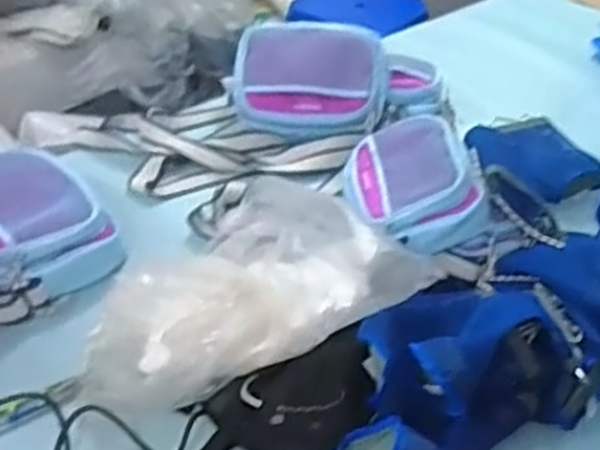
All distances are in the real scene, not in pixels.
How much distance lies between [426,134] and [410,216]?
14.0 centimetres

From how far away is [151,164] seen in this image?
109.4cm

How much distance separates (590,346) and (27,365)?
1.978 ft

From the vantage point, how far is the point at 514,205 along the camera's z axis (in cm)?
91.8

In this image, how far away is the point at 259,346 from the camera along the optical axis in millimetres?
724

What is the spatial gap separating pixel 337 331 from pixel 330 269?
0.087 m

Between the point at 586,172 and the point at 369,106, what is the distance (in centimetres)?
34.0

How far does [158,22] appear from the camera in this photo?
2.228m

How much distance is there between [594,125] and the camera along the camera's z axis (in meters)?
1.252

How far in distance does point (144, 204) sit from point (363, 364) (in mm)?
444

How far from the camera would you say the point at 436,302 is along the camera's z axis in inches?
32.77

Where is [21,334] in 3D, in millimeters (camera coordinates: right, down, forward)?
(-289, 123, 879)

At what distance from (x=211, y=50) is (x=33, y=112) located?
0.639 m

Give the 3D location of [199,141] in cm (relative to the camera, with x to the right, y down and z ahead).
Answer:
(-13.5, -11.9, 118.1)

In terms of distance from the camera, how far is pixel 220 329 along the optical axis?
28.16 inches

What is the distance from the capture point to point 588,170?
3.496 ft

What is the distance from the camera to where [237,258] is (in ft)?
2.898

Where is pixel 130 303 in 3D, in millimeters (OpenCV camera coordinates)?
(-167, 85, 826)
